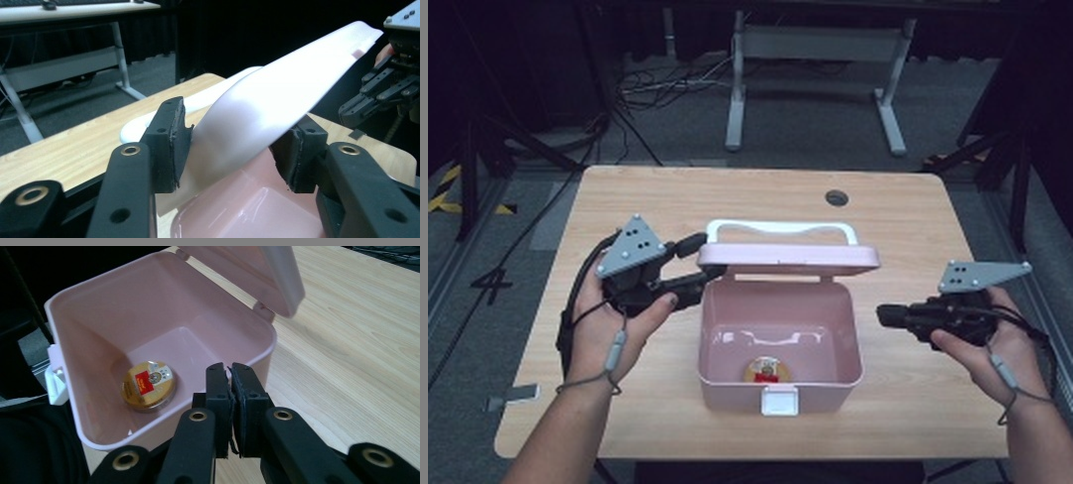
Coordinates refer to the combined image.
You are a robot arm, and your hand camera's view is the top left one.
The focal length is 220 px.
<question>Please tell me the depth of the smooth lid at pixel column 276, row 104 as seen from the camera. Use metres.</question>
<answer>I'd estimate 0.082 m.</answer>
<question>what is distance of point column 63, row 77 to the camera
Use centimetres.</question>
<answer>It's about 151.0 cm away.</answer>
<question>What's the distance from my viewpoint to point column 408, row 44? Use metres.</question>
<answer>0.254 m or so.</answer>
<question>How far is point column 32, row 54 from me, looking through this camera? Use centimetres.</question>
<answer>Estimated at 160.5 cm.</answer>
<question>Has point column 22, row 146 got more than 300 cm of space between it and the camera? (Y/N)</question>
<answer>N</answer>
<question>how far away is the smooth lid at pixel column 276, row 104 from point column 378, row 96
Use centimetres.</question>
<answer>It's about 25.4 cm.</answer>
